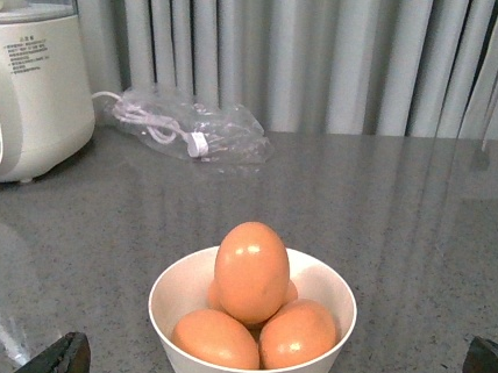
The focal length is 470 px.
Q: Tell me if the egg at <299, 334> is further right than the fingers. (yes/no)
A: yes
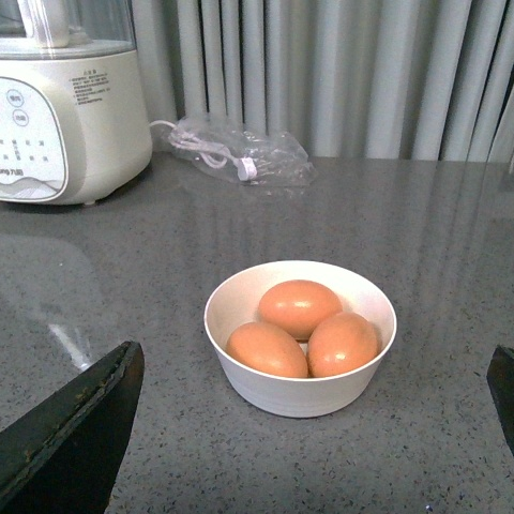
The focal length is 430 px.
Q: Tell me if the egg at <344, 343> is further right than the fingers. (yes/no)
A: yes
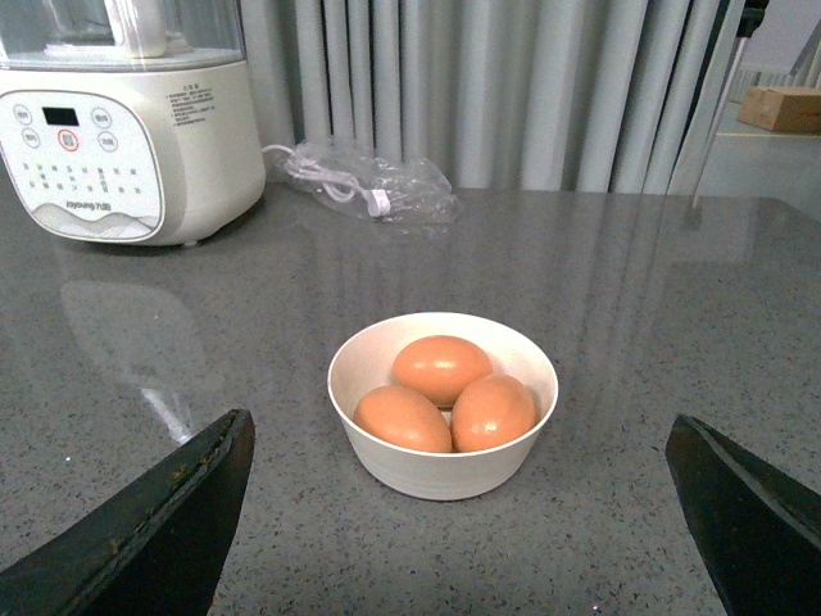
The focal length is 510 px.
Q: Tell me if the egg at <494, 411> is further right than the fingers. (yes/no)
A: yes
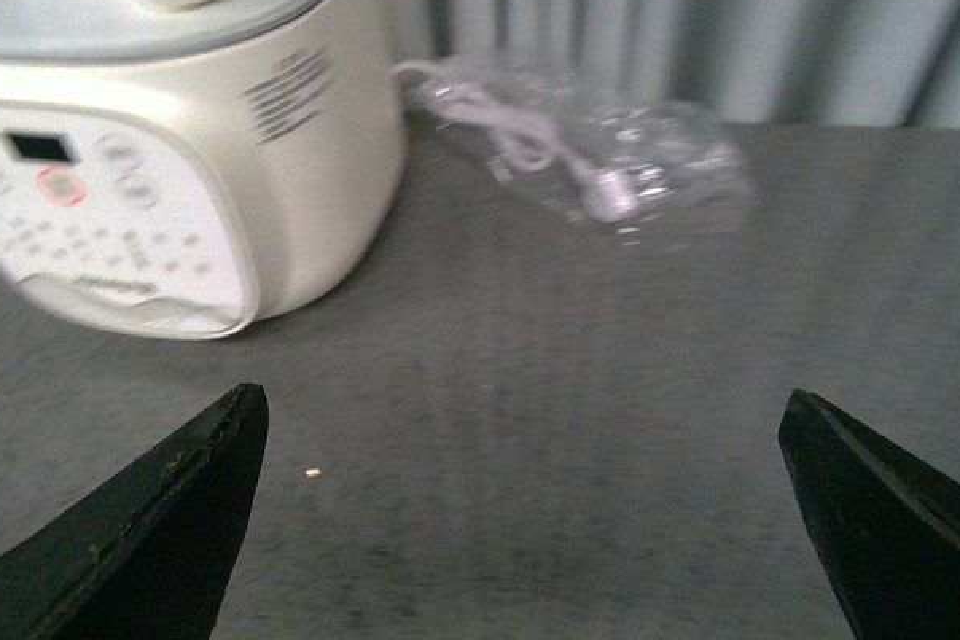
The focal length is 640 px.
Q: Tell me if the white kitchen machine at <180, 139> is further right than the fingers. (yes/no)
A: no
